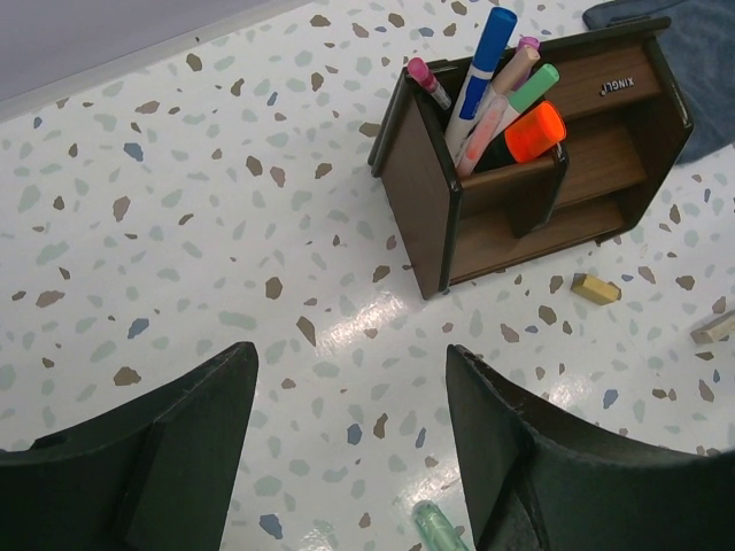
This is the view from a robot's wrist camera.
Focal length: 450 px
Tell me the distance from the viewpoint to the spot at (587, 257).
0.416 m.
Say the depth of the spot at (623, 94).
0.304 m.
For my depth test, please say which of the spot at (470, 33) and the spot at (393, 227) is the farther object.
The spot at (470, 33).
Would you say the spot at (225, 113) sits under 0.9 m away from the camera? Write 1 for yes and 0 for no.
1
